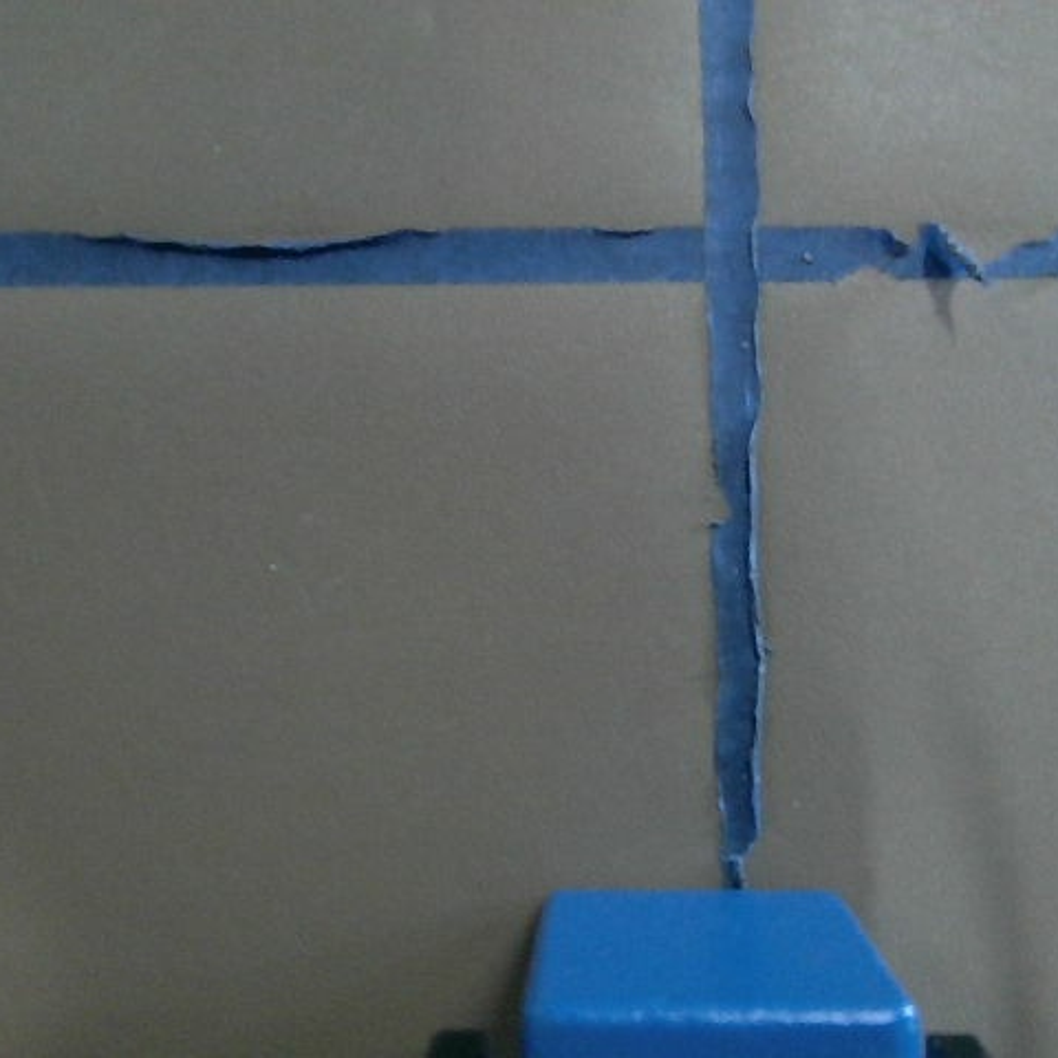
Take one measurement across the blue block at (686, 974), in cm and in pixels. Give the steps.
True size ≈ 4.8 cm
Edge pixels: (532, 974), (891, 974)
Size in pixels = 891 − 532 = 359 px
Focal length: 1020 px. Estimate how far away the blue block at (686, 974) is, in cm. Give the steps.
Distance from the camera = focal length × true size / size in pixels = 1020 × 4.8 / 359 = 13.6 cm
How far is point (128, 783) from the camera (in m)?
0.175
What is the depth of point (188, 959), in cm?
17.3
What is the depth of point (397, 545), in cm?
17.7
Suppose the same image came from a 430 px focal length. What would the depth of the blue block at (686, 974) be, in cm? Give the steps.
Distance from the camera = focal length × true size / size in pixels = 430 × 4.8 / 359 = 5.7 cm
